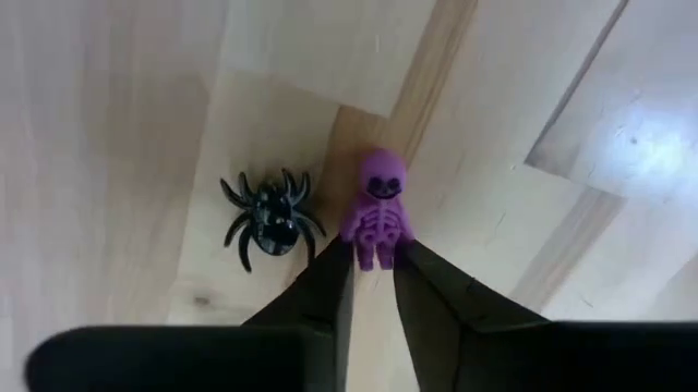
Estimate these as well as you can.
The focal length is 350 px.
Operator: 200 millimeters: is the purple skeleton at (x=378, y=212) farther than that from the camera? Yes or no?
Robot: No
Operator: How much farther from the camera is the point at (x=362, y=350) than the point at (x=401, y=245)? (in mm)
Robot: Approximately 33 millimeters
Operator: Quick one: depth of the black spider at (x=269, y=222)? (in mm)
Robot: Approximately 98 millimeters
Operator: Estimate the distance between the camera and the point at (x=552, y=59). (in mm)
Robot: Approximately 91 millimeters
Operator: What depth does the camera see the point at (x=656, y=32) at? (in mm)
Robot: Approximately 91 millimeters
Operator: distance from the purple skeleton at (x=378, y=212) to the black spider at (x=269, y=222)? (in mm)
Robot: Approximately 30 millimeters
